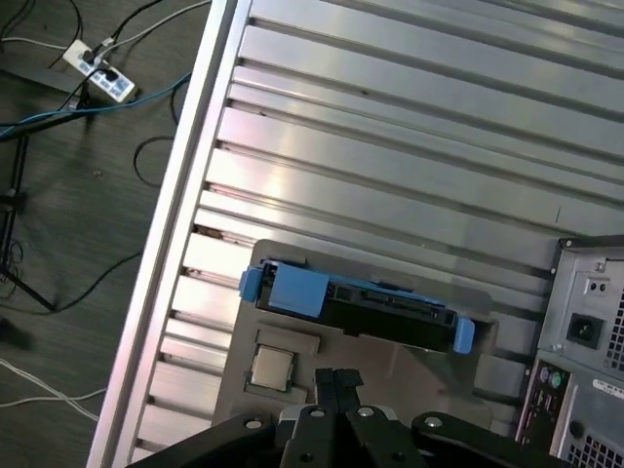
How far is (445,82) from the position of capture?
14.09 inches

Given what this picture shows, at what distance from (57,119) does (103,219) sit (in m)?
0.316

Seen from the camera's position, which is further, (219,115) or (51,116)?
(51,116)

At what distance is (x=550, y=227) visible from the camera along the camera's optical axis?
0.353m

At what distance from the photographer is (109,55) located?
1200mm

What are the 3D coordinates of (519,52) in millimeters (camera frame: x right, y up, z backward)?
(198, 176, -362)

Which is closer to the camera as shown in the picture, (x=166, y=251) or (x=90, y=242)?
(x=166, y=251)

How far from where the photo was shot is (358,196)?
1.161 feet

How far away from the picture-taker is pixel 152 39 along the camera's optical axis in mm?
1207

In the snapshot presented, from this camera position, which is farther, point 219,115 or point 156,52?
point 156,52

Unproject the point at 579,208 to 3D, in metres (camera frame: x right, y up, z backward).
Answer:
(0.250, 0.028, -0.354)

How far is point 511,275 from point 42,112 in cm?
135.7

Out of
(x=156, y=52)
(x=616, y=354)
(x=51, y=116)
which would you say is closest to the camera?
(x=616, y=354)

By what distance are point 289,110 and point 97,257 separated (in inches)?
41.51

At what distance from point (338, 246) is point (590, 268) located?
0.698ft

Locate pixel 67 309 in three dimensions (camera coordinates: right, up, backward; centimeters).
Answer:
(-74.2, -21.8, -117.6)

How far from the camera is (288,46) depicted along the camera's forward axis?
35.9cm

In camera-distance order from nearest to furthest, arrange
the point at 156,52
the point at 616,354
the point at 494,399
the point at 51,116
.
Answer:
the point at 616,354, the point at 494,399, the point at 51,116, the point at 156,52

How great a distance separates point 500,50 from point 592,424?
32.0 cm

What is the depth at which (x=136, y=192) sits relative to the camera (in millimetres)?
1189

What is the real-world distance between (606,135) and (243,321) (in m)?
0.377

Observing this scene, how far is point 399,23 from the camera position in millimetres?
360

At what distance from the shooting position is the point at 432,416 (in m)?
0.113
